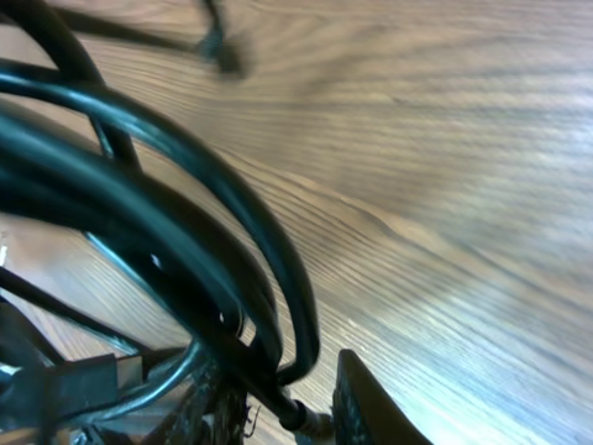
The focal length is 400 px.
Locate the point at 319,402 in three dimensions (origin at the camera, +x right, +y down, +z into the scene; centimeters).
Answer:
(1.8, 13.8, 30.7)

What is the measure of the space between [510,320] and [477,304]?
0.76 inches

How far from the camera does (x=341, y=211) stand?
0.960ft

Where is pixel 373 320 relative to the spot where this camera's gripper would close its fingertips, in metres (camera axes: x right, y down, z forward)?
(0.054, 0.034, 0.183)

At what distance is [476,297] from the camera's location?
23.6cm

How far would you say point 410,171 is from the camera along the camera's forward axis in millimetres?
260

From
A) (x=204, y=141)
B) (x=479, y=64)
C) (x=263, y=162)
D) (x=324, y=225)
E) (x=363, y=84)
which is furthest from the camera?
(x=204, y=141)

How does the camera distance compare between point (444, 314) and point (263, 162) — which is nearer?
point (444, 314)

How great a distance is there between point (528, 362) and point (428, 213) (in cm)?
10.1

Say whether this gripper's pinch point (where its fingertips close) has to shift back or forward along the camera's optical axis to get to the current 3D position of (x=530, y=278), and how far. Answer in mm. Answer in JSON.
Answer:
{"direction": "forward", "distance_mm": 124}

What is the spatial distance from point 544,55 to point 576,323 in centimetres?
14.3

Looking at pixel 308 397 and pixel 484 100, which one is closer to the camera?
pixel 484 100

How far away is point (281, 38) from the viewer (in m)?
0.325

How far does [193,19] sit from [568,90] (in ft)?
1.104

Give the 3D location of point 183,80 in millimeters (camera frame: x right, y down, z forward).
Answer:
(-115, -144, 406)

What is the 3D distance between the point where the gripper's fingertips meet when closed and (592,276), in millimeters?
184

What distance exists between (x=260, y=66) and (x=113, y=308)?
35.1 centimetres

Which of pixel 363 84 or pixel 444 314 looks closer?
pixel 444 314

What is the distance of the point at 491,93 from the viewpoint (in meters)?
0.229

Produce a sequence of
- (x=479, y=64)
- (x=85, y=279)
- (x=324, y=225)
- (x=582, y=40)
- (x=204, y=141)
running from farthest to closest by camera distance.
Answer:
(x=85, y=279) → (x=204, y=141) → (x=324, y=225) → (x=479, y=64) → (x=582, y=40)

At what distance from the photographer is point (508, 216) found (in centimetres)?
22.5

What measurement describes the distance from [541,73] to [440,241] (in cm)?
10.8

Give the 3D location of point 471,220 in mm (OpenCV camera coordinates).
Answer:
(104, -1, 237)

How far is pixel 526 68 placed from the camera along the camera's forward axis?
0.218 meters

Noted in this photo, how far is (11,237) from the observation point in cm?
72.9

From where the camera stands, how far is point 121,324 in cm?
48.8

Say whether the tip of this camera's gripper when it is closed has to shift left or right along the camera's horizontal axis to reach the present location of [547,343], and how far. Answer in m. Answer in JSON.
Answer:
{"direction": "right", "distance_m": 0.136}
